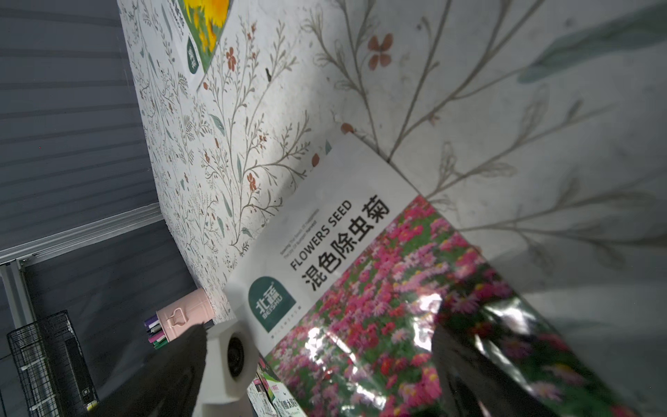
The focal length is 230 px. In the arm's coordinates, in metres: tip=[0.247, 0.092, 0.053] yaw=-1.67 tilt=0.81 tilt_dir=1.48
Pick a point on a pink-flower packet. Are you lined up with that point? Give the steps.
Pink-flower packet: at (379, 289)
Where the gripper would land if it went straight down: (369, 295)
Gap right in the image ≈ 0.003 m
Gap up in the image ≈ 0.002 m
Image right, in the arm's axes = (cos(yaw), sin(yaw)) = (cos(-1.67), sin(-1.67)) = (-0.099, -0.995)
Image up, in the arm's axes = (-sin(yaw), cos(yaw)) = (0.995, -0.099)
Move = gap right × image right + gap up × image up = 0.003 × (-0.099, -0.995) + 0.002 × (0.995, -0.099) = (0.002, -0.003) m
Target = tip + move = (0.247, 0.092) + (0.002, -0.003) = (0.249, 0.089) m
Distance to move = √(0.002² + (-0.003)²) = 0.004 m
Lined up (within 0.02 m)? 0.004 < 0.02, so yes
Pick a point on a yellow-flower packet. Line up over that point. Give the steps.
Yellow-flower packet: at (202, 28)
Where the gripper would land if it went straight down: (369, 295)
Gap right in the image ≈ -0.189 m
Gap up in the image ≈ 0.121 m
Image right, in the arm's axes = (cos(yaw), sin(yaw)) = (cos(-1.67), sin(-1.67)) = (-0.099, -0.995)
Image up, in the arm's axes = (-sin(yaw), cos(yaw)) = (0.995, -0.099)
Move = gap right × image right + gap up × image up = -0.189 × (-0.099, -0.995) + 0.121 × (0.995, -0.099) = (0.139, 0.176) m
Target = tip + move = (0.247, 0.092) + (0.139, 0.176) = (0.386, 0.268) m
Distance to move = √(0.139² + 0.176²) = 0.224 m
Lined up before the move (within 0.02 m)? 0.224 ≥ 0.02, so no
